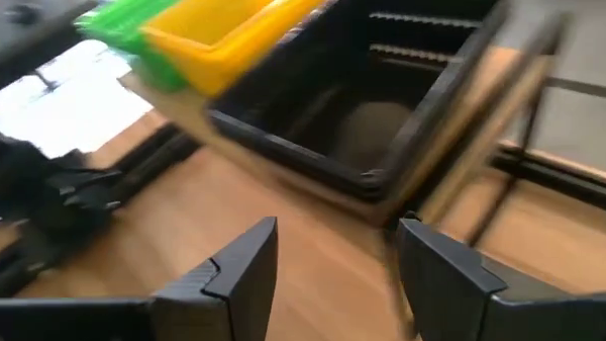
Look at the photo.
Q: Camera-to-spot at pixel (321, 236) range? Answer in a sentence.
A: Looking through the camera, the spot at pixel (321, 236) is about 36.1 cm away.
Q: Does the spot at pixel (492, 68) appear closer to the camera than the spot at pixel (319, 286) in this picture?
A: yes
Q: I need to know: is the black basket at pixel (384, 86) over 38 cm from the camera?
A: no
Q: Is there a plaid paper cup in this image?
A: no
